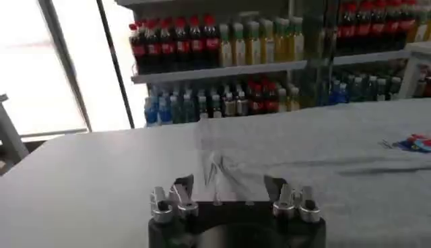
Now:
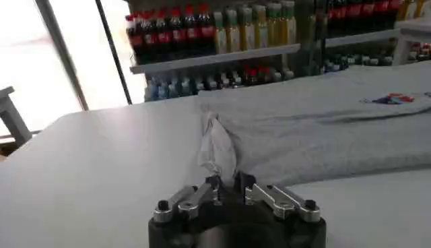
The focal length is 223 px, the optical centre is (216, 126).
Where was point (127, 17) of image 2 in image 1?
[131, 27]
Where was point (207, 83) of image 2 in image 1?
[210, 96]
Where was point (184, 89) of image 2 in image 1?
[186, 101]
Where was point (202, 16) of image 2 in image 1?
[207, 28]
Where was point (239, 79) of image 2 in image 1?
[243, 94]
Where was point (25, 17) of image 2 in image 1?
[29, 20]
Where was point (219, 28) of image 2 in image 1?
[224, 41]
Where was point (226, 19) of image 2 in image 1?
[232, 33]
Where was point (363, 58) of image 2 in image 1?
[370, 77]
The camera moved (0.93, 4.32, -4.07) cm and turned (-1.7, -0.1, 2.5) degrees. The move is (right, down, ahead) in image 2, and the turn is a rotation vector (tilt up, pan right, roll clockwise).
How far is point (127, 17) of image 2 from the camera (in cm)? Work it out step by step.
Match in image 1: (131, 27)
Lens distortion: small
Corrected for the turn = (131, 27) rotated by (1.7, 0.1, -2.5) degrees = (126, 23)
Disparity in y = 23 - 17 = 6 px, too small to triangulate
Depth ~ 108.8 cm
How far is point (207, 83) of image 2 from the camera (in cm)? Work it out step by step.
Match in image 1: (210, 96)
Lens distortion: small
Corrected for the turn = (210, 96) rotated by (1.7, 0.1, -2.5) degrees = (209, 90)
Disparity in y = 90 - 83 = 7 px, too small to triangulate
Depth ~ 129.4 cm
